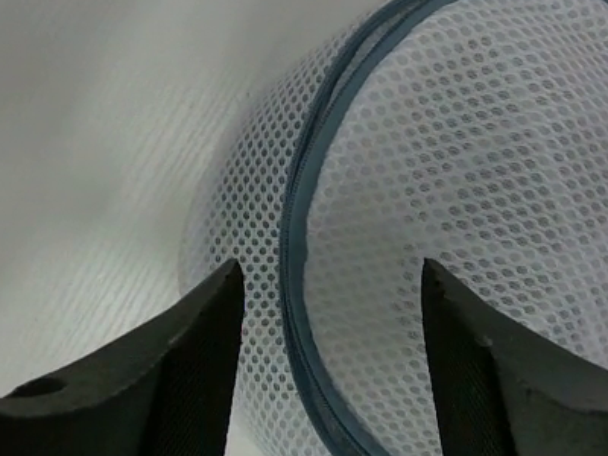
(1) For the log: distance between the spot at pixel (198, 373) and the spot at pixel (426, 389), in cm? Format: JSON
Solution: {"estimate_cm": 8.3}
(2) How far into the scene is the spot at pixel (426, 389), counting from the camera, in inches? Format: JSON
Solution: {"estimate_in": 6.5}
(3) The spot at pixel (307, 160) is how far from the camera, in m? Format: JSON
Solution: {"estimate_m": 0.160}
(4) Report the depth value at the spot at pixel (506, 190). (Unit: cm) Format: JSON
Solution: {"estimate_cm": 16.3}
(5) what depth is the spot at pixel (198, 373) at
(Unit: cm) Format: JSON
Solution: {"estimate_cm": 10.2}
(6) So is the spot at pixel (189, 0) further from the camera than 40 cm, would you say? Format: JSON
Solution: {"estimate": false}
